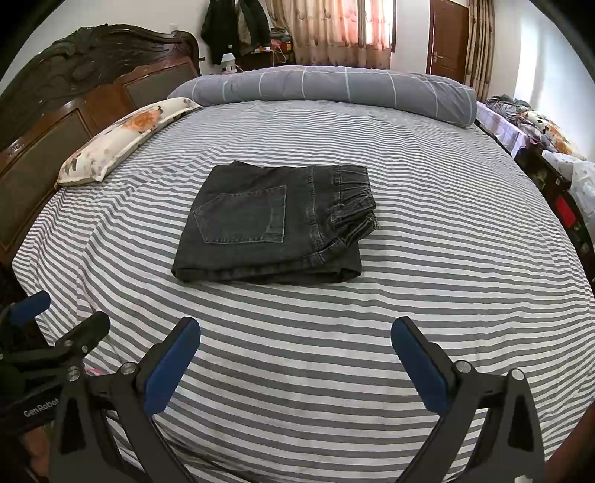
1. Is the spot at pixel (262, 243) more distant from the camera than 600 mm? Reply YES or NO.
NO
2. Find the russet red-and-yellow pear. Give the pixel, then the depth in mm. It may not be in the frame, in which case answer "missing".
missing
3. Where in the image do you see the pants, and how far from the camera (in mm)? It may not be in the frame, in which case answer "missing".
(274, 227), 294 mm
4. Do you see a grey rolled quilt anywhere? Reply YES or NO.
YES
